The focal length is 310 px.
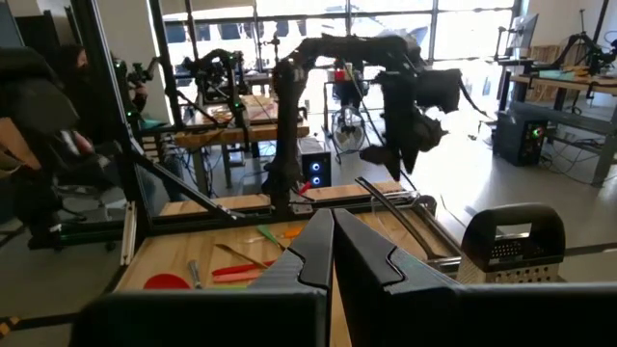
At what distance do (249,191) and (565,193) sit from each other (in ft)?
8.981

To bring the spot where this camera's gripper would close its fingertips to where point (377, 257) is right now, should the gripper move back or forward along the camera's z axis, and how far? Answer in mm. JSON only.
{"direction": "back", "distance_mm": 39}

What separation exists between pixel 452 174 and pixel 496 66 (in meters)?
2.012

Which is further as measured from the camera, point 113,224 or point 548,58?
point 548,58

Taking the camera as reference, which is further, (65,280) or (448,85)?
(65,280)

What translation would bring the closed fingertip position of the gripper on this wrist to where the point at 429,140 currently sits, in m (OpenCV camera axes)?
(0.207, -0.074, 0.446)

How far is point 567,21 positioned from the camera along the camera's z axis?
11.720 ft

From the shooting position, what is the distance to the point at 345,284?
0.290 ft

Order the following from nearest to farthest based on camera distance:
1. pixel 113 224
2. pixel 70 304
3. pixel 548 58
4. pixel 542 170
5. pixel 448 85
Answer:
pixel 448 85 → pixel 113 224 → pixel 70 304 → pixel 542 170 → pixel 548 58

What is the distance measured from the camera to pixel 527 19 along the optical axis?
377.1 centimetres

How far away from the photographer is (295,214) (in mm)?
857

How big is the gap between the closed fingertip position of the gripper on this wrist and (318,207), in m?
0.785

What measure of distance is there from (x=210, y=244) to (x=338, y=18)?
4.140 metres

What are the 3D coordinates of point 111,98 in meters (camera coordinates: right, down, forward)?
(-0.419, -0.156, 0.668)

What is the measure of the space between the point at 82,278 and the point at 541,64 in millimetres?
4701

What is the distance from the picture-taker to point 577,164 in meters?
3.036

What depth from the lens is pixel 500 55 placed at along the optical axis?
4128 millimetres

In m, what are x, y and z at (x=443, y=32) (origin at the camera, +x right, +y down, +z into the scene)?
(1.941, -1.970, 4.415)

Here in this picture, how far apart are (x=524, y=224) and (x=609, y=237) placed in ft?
8.019

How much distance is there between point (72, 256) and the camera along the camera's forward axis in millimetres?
2167

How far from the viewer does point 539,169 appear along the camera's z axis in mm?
3188

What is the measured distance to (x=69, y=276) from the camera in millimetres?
1978

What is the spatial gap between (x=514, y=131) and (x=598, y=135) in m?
0.662

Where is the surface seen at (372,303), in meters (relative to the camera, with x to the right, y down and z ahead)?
(0.014, 0.028, 0.066)

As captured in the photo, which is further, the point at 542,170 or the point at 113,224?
the point at 542,170

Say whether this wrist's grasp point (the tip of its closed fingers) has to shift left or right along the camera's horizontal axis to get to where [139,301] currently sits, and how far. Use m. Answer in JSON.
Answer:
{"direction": "left", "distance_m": 0.029}

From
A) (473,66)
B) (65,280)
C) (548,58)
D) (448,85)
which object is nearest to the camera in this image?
(448,85)
